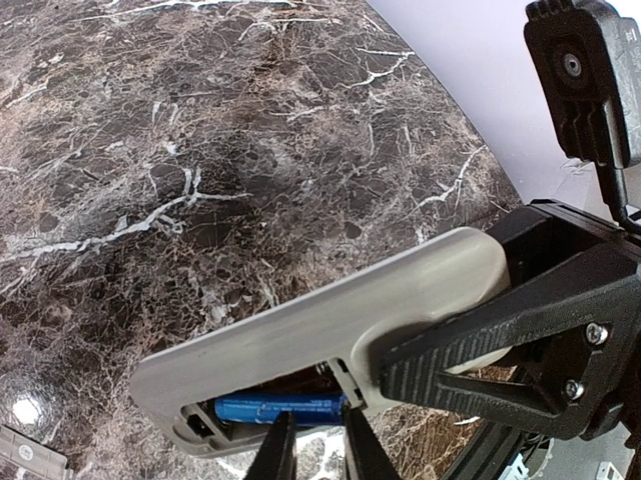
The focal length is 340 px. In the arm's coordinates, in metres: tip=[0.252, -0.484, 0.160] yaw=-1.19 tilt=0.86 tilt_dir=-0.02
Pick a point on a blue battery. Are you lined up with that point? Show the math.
Blue battery: pixel (314, 410)
Where the gripper would land if lowered straight down: (320, 423)
Offset right in the picture: about -0.002 m
Offset up in the picture: about 0.004 m
Picture right, in the arm's axes = (cos(yaw), sin(yaw)) = (cos(-1.19), sin(-1.19)) = (0.372, -0.928)
Picture up, in the arm's axes = (-sin(yaw), cos(yaw)) = (0.928, 0.372)
Move = offset right * picture right + offset up * picture up = -0.002 * (0.372, -0.928) + 0.004 * (0.928, 0.372) = (0.003, 0.003) m
Goal = tip + move = (0.252, -0.484) + (0.003, 0.003) = (0.255, -0.481) m
Length of the move = sqrt(0.003^2 + 0.003^2) = 0.004 m
Lined up (within 0.02 m)? 0.004 < 0.02, so yes
